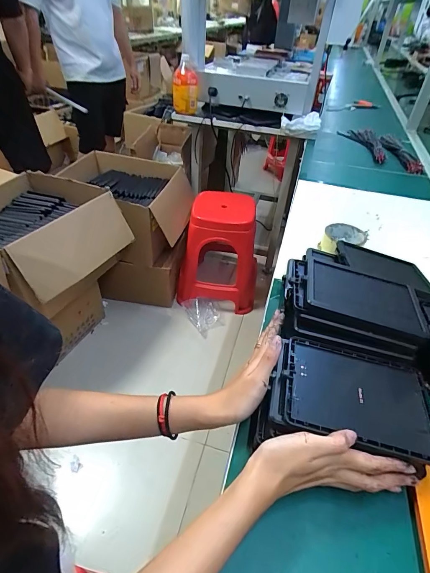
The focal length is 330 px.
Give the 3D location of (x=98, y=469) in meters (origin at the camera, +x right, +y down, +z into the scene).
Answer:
(-0.360, 0.566, 1.020)

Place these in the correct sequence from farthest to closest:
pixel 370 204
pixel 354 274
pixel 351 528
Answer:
pixel 370 204 → pixel 354 274 → pixel 351 528

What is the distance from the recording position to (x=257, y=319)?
5.123 feet

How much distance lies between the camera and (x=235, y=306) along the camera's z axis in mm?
1604

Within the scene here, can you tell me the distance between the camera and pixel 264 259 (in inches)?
72.22

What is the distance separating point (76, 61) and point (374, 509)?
6.813 ft

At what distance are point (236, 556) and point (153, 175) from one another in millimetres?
1498

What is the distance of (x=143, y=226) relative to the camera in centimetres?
130.4

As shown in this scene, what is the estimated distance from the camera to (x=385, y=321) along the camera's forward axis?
16.99 inches

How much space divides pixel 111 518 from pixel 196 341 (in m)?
0.732

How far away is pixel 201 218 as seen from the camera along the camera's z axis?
4.499ft

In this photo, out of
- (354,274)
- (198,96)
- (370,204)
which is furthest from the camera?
(198,96)

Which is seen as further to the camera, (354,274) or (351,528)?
(354,274)

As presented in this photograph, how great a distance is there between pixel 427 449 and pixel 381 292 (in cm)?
21.5

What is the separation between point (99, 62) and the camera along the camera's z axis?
1.654 meters

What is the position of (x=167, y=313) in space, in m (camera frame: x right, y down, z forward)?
(-0.223, 0.126, 1.558)

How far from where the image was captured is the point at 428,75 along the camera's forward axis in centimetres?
112.8

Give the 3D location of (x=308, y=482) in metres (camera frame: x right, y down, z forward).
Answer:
(0.090, 0.188, 0.315)

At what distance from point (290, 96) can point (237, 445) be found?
1.351 meters

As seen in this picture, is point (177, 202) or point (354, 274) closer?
point (354, 274)

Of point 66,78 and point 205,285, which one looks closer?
point 205,285

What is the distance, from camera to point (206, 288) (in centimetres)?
152.6

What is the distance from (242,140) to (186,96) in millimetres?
1020
